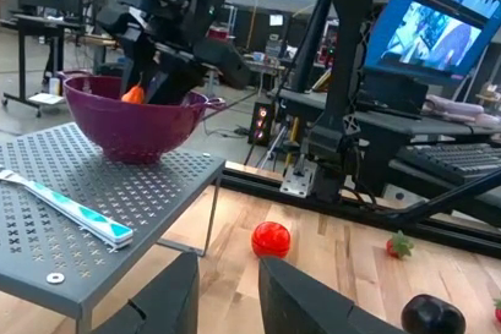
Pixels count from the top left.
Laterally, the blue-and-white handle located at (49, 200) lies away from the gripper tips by 4.8 inches left.
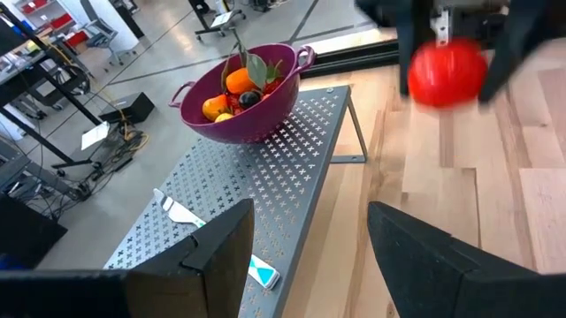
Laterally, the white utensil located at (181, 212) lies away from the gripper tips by 4.9 inches left.
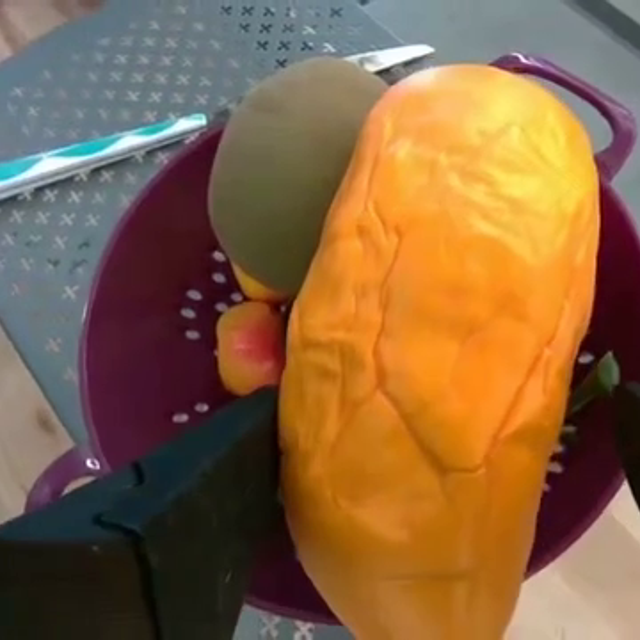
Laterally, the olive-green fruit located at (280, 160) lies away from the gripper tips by 1.6 inches left.
